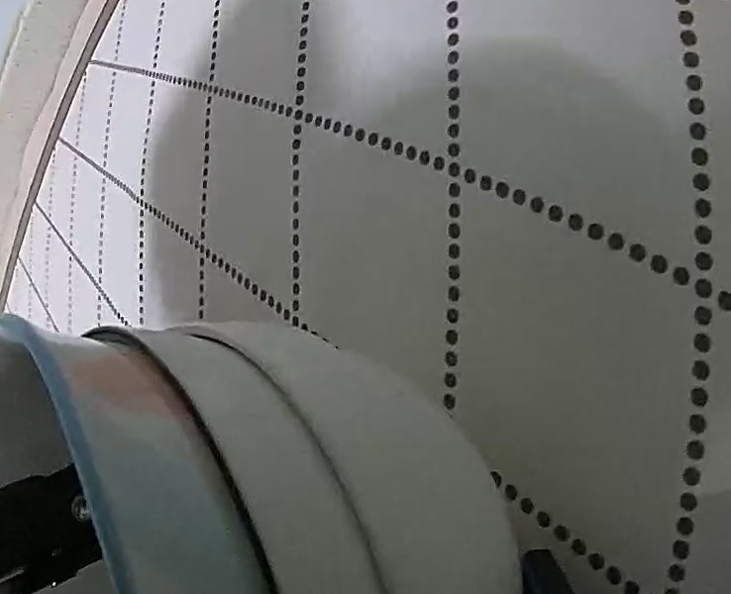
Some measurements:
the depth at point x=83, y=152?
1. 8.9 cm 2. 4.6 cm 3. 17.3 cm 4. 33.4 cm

4

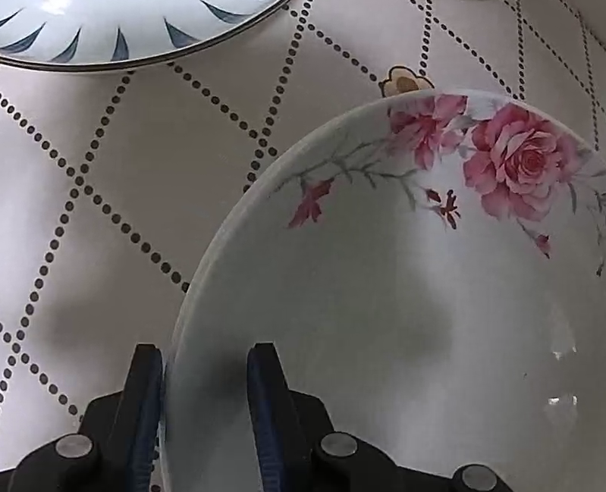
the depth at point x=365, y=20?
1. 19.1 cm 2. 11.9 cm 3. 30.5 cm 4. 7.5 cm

1

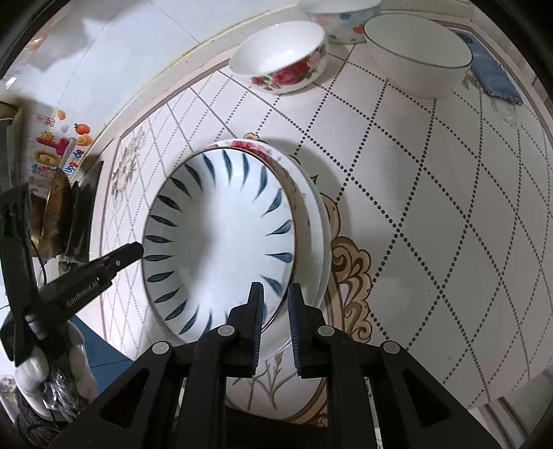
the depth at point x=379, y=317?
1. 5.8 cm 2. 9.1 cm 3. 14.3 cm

3

